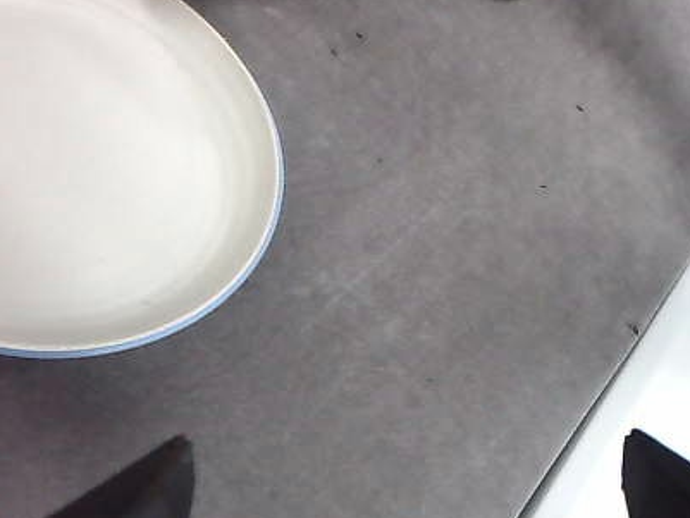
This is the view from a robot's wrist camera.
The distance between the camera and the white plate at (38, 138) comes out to 34.7 centimetres.
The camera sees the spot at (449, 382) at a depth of 41.0 centimetres.
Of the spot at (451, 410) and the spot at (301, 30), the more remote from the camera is the spot at (301, 30).
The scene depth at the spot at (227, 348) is 37.2 centimetres.
